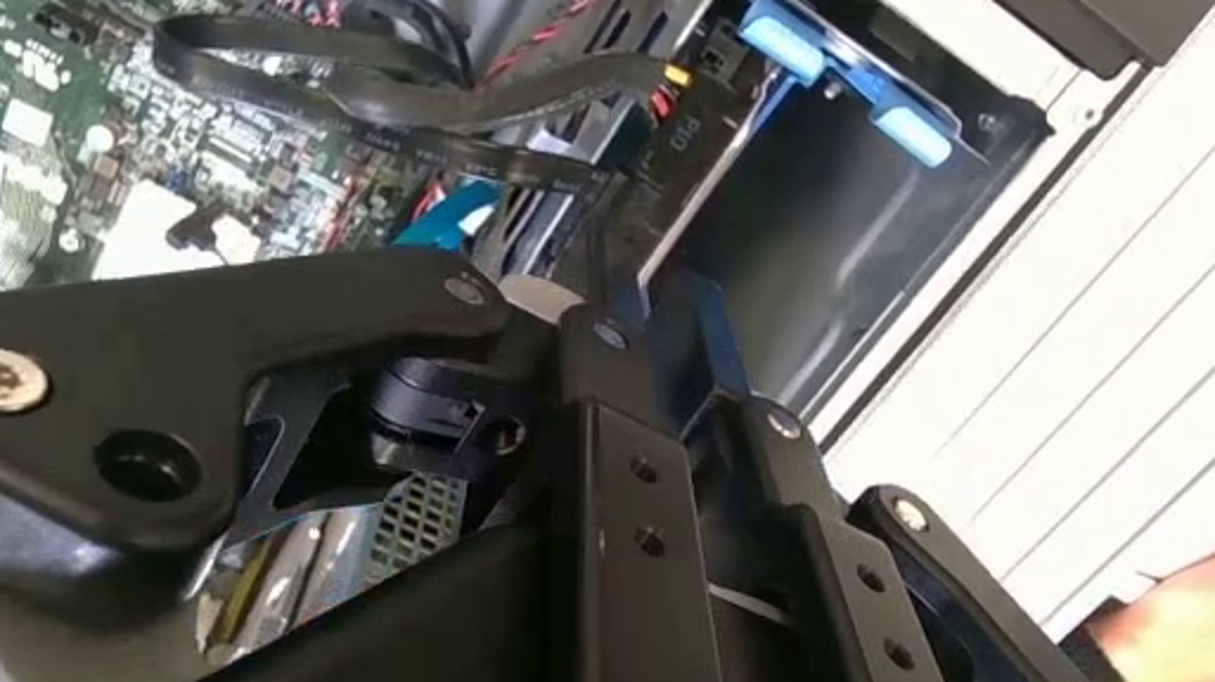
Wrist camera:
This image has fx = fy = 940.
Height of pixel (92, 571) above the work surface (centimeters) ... 28
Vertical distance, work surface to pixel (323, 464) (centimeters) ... 24
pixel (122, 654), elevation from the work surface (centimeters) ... 28
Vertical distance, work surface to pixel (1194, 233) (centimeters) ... 0
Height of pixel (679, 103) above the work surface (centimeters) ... 15
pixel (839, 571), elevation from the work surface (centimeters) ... 26
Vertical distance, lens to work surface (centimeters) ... 33
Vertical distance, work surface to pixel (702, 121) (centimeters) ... 15
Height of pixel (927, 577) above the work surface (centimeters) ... 25
